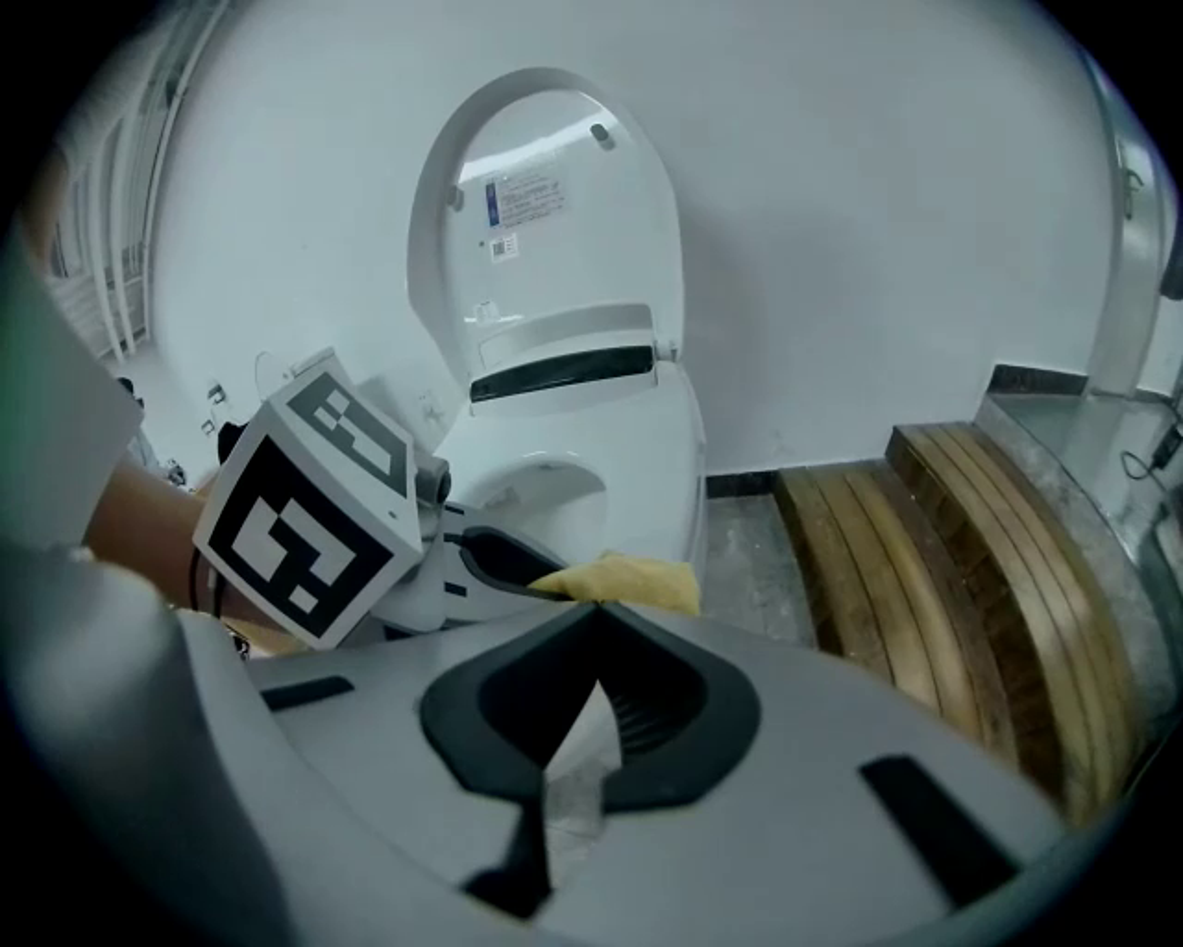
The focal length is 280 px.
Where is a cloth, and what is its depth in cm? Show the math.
Pixel: (618, 578)
Edge pixels: (557, 571), (698, 590)
Size in the image = sqrt((698 - 557)**2 + (590 - 571)**2) = 142 px
Actual size ~ 8.7 cm
Distance from the camera = focal length * actual size / size in the image = 280 * 8.7 / 142 = 17.2 cm
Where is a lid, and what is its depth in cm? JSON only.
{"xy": [544, 245], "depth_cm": 36.0}
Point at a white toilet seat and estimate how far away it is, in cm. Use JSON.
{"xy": [638, 442], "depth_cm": 30.8}
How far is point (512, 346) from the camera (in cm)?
45.8
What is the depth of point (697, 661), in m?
0.061
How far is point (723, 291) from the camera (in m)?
0.463
